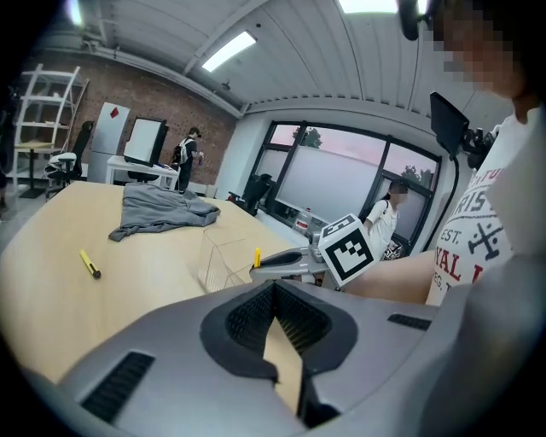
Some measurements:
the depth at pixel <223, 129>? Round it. 319 centimeters
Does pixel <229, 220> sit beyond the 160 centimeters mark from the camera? no
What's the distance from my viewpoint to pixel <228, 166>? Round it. 347 centimeters
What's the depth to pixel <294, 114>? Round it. 237 centimeters
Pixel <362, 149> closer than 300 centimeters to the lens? yes
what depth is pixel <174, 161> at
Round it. 215 centimeters
